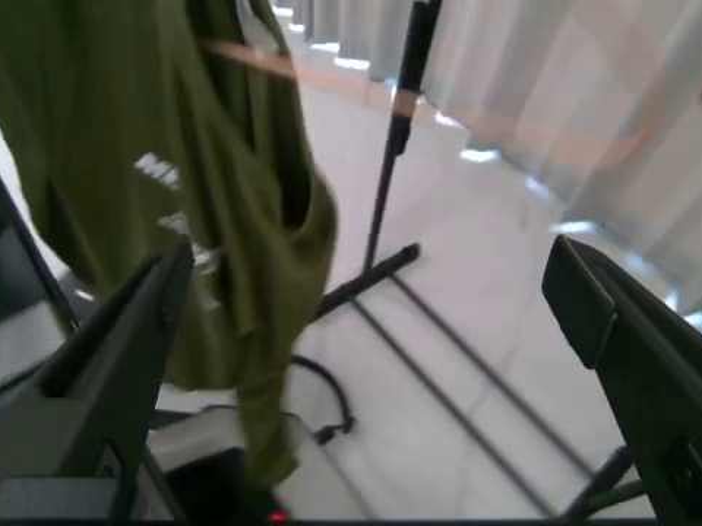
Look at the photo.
I want the one farther from the camera, the spot at pixel column 647, row 72 or the spot at pixel column 641, row 231.
The spot at pixel column 641, row 231.

camera to the spot at pixel column 473, row 387 distance pls
Round it.
Approximately 4 ft.

I want the one farther from the camera, the spot at pixel column 653, row 237 or the spot at pixel column 340, row 146.
The spot at pixel column 340, row 146.

What distance is there between the spot at pixel column 495, row 415 and the spot at pixel column 476, row 100? Round it.
Approximately 4 ft.

What depth would a depth sensor at the camera report for the spot at pixel column 476, row 100? Round it.
Approximately 5 ft.

Would you say the spot at pixel column 495, row 415 lies more than 2 ft from where the camera is?
Yes.

distance the spot at pixel column 647, row 72 and the spot at pixel column 473, row 387
Round it.
Approximately 3 ft.

